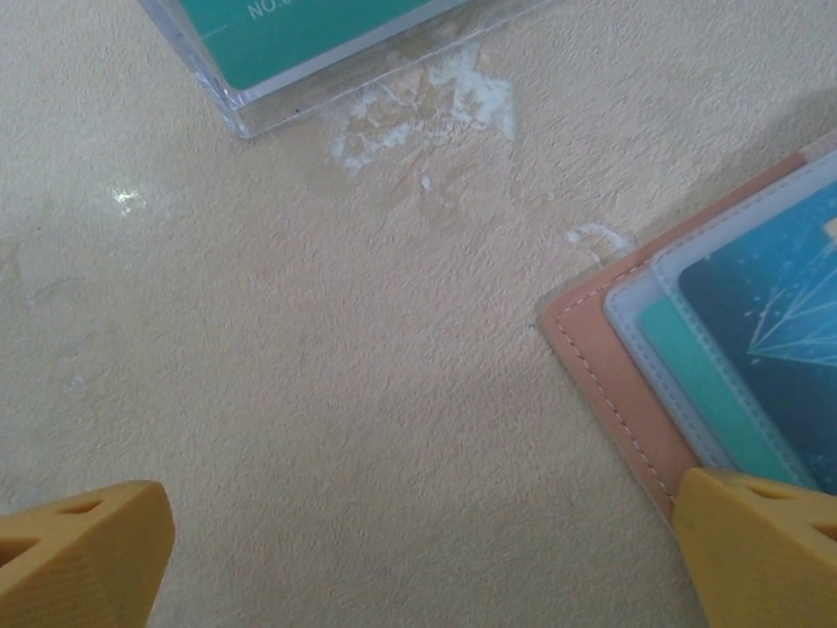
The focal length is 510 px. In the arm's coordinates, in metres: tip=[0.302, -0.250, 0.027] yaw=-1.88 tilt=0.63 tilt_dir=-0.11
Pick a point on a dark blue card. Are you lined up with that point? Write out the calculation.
Dark blue card: pixel (773, 301)
Going straight down, the gripper lands at: (425, 486)
Error right in the image ≈ 0.063 m
Error up in the image ≈ 0.035 m
Image right, in the arm's axes = (cos(yaw), sin(yaw)) = (cos(-1.88), sin(-1.88)) = (-0.304, -0.953)
Image up, in the arm's axes = (-sin(yaw), cos(yaw)) = (0.953, -0.304)
Move = error right × image right + error up × image up = 0.063 × (-0.304, -0.953) + 0.035 × (0.953, -0.304) = (0.014, -0.071) m
Goal = tip + move = (0.302, -0.250) + (0.014, -0.071) = (0.316, -0.321) m
Length of the move = √(0.014² + (-0.071)²) = 0.072 m
Lined up (within 0.02 m)? 0.072 ≥ 0.02, so no
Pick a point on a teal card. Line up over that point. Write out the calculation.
Teal card: pixel (714, 399)
Going straight down, the gripper lands at: (425, 486)
Error right in the image ≈ 0.054 m
Error up in the image ≈ 0.018 m
Image right, in the arm's axes = (cos(yaw), sin(yaw)) = (cos(-1.88), sin(-1.88)) = (-0.304, -0.953)
Image up, in the arm's axes = (-sin(yaw), cos(yaw)) = (0.953, -0.304)
Move = error right × image right + error up × image up = 0.054 × (-0.304, -0.953) + 0.018 × (0.953, -0.304) = (0.001, -0.057) m
Goal = tip + move = (0.302, -0.250) + (0.001, -0.057) = (0.303, -0.307) m
Length of the move = √(0.001² + (-0.057)²) = 0.057 m
Already lined up (within 0.02 m)? 0.057 ≥ 0.02, so no
